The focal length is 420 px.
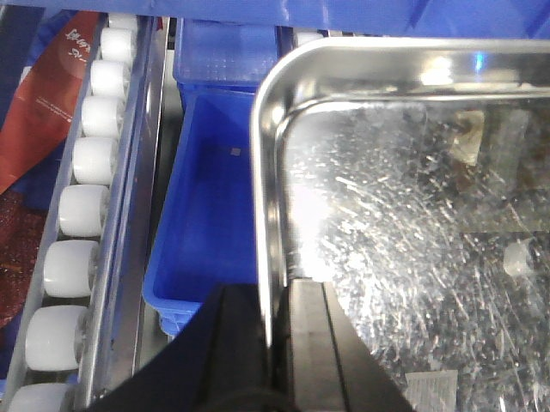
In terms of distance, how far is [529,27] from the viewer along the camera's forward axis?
320 millimetres

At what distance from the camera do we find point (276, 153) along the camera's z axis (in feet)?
0.48

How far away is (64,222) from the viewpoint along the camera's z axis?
0.23 metres

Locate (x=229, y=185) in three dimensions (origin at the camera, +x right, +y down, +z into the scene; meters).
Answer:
(-0.076, 0.002, 0.865)

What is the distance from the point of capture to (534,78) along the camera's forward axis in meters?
0.18

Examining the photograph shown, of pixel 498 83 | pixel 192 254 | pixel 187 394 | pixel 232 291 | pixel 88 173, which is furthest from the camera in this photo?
pixel 192 254

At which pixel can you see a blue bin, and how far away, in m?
(216,197), 0.842 m

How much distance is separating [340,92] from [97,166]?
0.538ft

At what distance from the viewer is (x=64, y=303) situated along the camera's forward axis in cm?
21.2

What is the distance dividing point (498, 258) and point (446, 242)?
0.063ft

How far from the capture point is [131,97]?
0.30 meters

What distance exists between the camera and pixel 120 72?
321mm

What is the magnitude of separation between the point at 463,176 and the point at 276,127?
0.228ft

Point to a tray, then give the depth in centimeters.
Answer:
(387, 215), 14.3 centimeters

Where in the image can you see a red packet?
(51,95)

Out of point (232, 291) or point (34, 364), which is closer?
point (232, 291)

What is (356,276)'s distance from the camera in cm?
14.3

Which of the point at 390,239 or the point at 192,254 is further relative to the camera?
the point at 192,254

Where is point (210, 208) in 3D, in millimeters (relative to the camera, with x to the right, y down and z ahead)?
(-108, 46, 828)

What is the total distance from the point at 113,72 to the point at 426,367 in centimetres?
28.6
